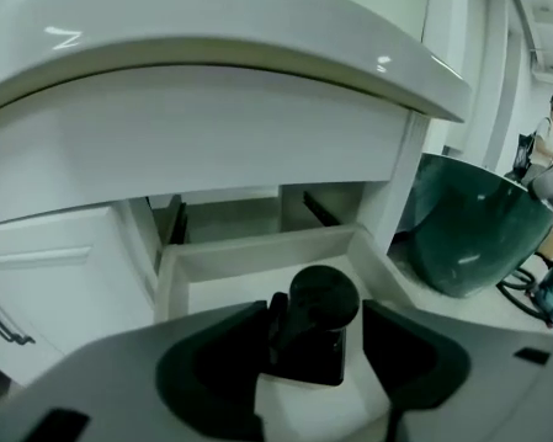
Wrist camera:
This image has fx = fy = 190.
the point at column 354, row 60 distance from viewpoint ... 91 millimetres.
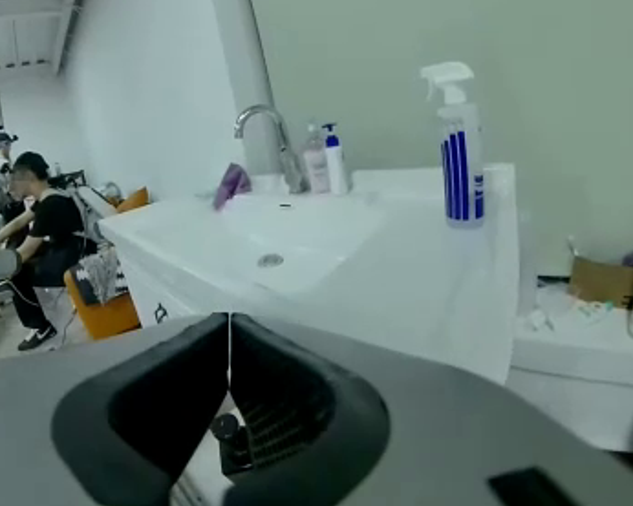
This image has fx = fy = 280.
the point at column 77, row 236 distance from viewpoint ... 1272 millimetres.
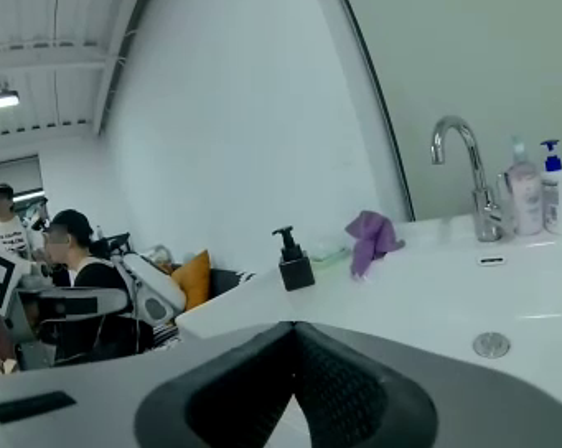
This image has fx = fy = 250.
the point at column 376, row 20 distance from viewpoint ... 621 millimetres.
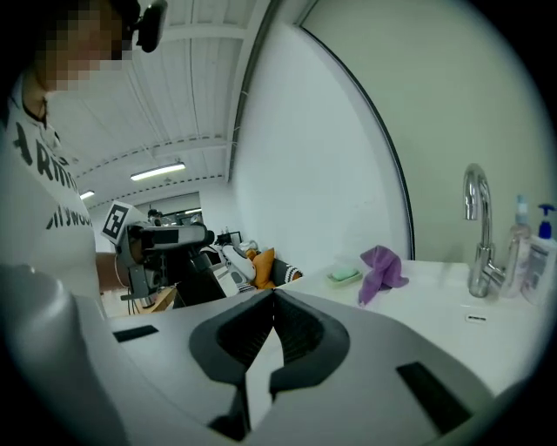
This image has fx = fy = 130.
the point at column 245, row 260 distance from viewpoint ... 1221 millimetres.
